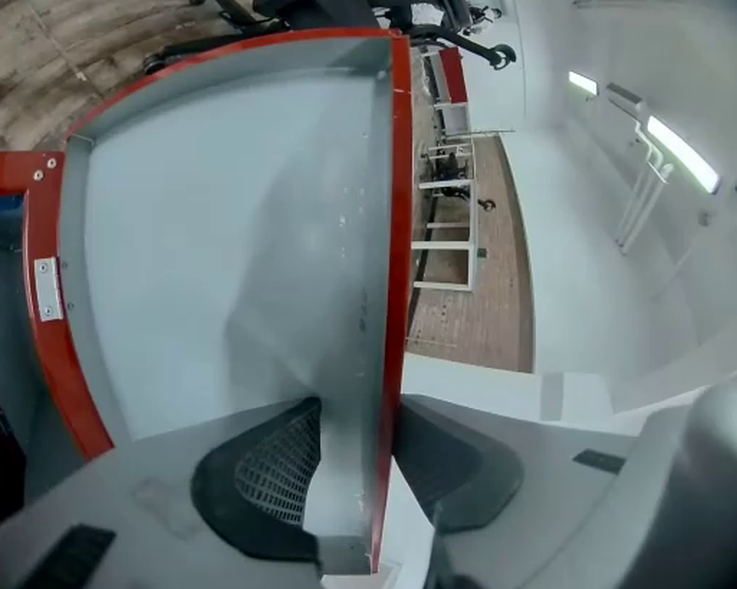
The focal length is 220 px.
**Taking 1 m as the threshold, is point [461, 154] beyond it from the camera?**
yes

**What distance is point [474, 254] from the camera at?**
About 2.11 m from the camera.

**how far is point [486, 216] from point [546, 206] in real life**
Looks like 0.97 m.

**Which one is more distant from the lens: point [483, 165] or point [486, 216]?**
Point [483, 165].

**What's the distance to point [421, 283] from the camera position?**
Roughly 2.77 m from the viewpoint.

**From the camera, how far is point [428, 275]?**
Roughly 2.86 m.

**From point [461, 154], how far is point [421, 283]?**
Best guess: 2.10 m.

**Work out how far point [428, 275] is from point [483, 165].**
It comes to 2.89 m.

